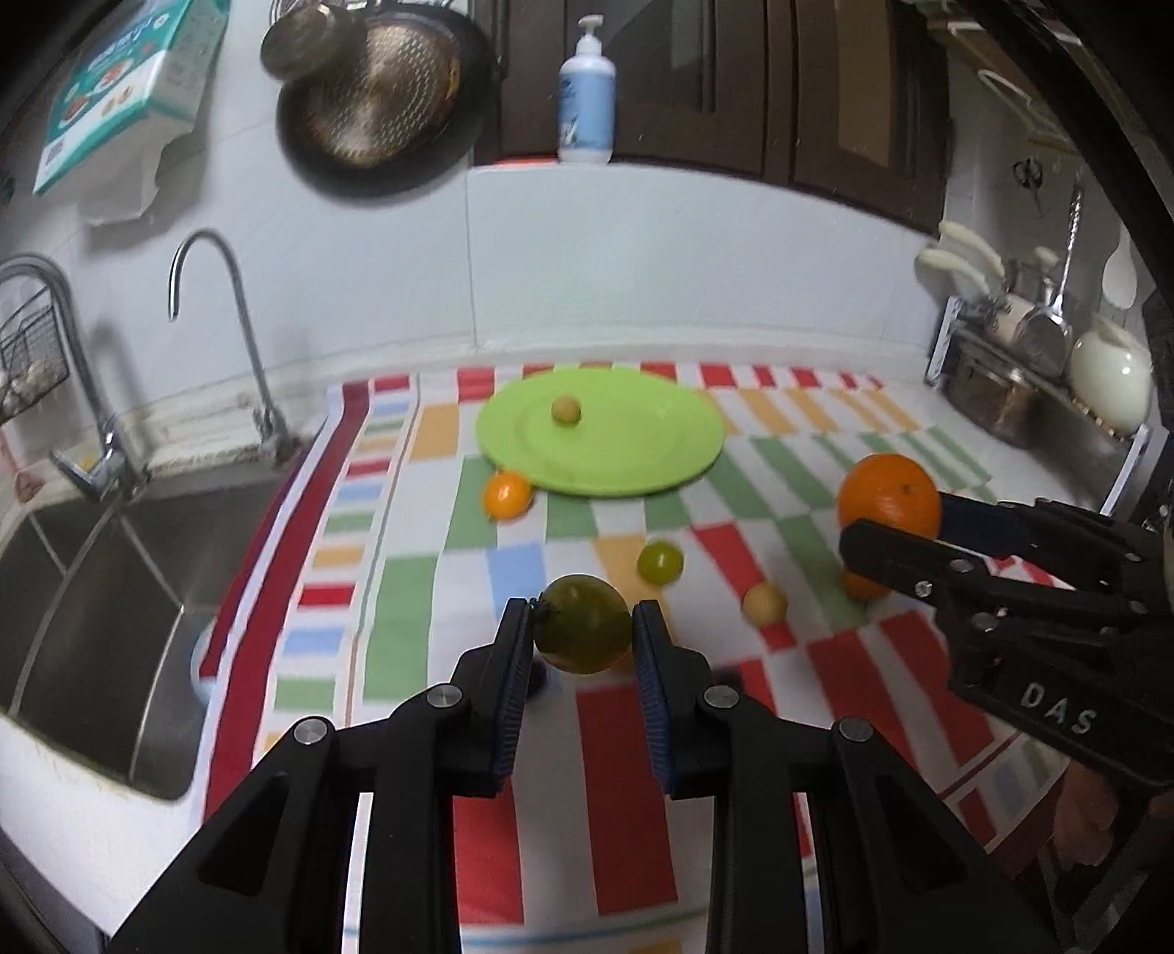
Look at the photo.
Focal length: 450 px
In a depth visualization where nearer surfaces are drawn brighter, which would appear brighter, the orange at 507,498 or the dark green fruit at 585,621? Answer: the dark green fruit
Pulled directly away from the camera, would the dark green fruit at 585,621 lead the way ahead of the orange at 507,498? Answer: no
